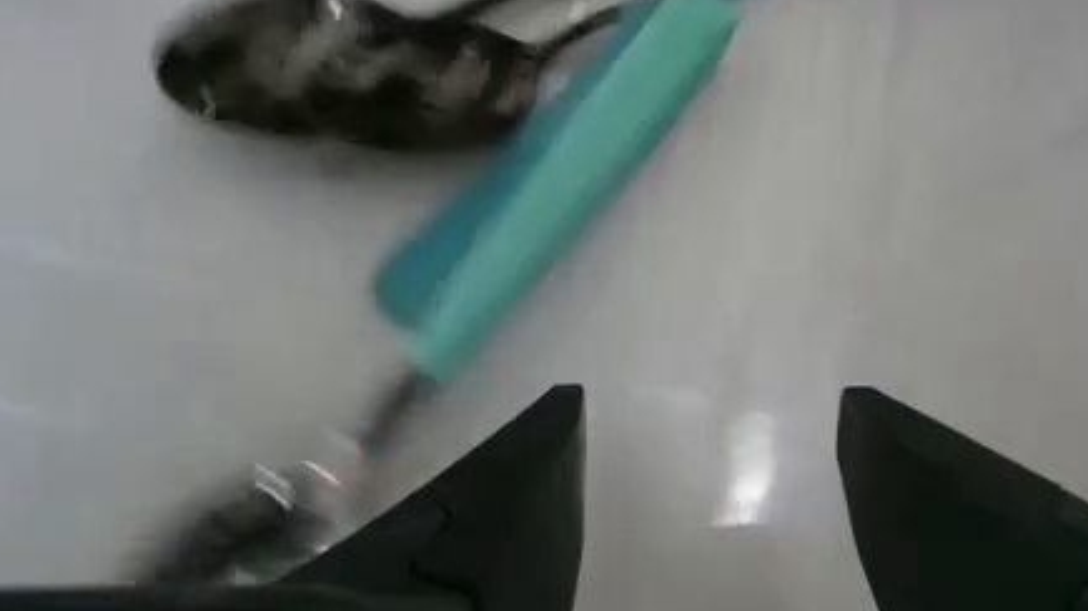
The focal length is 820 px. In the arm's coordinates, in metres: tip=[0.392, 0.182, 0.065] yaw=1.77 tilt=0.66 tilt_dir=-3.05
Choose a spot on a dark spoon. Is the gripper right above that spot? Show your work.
Dark spoon: at (349, 71)
Spot straight below the gripper: (668, 461)
Gap right in the image ≈ -0.067 m
Gap up in the image ≈ 0.076 m
Image right, in the arm's axes = (cos(yaw), sin(yaw)) = (cos(1.77), sin(1.77)) = (-0.198, 0.980)
Image up, in the arm's axes = (-sin(yaw), cos(yaw)) = (-0.980, -0.198)
Move = gap right * image right + gap up * image up = -0.067 * (-0.198, 0.980) + 0.076 * (-0.980, -0.198) = (-0.061, -0.081) m
Target = tip + move = (0.392, 0.182) + (-0.061, -0.081) = (0.331, 0.101) m
Length of the move = sqrt((-0.061)^2 + (-0.081)^2) = 0.101 m
Lined up (within 0.02 m)? 0.101 >= 0.02, so no
